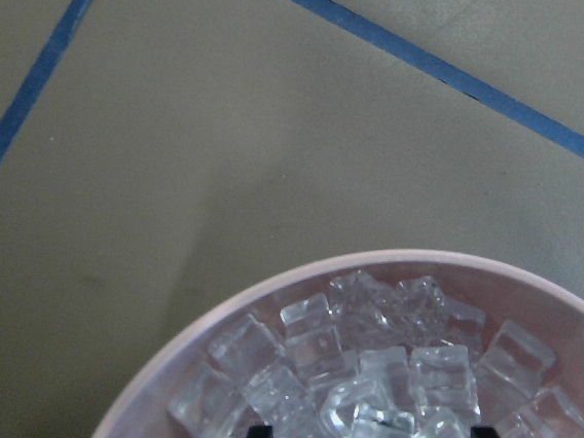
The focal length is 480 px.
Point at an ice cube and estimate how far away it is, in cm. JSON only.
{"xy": [510, 370], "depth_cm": 18.8}
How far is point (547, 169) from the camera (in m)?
0.247
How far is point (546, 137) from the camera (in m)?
0.248
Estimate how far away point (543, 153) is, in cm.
24.7
